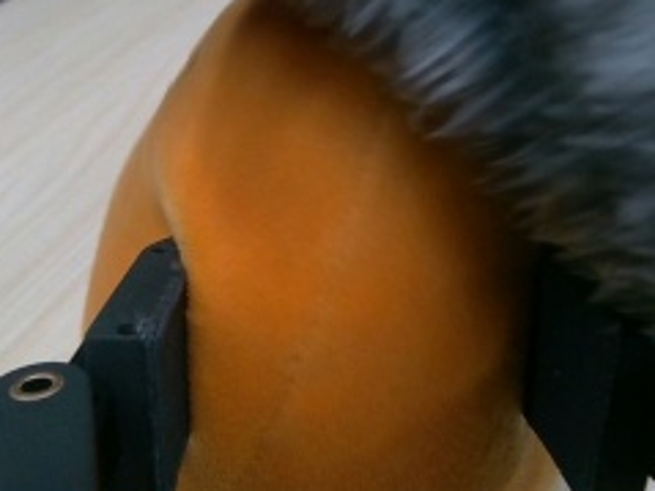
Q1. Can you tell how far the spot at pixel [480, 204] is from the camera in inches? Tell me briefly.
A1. Around 3.2 in.

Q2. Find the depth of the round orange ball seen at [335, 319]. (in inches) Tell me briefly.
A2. 3.1 in from the camera.

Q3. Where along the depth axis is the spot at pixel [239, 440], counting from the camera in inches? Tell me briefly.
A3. Around 3.3 in.

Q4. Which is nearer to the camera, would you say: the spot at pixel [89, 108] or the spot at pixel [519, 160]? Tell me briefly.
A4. Closer: the spot at pixel [519, 160]

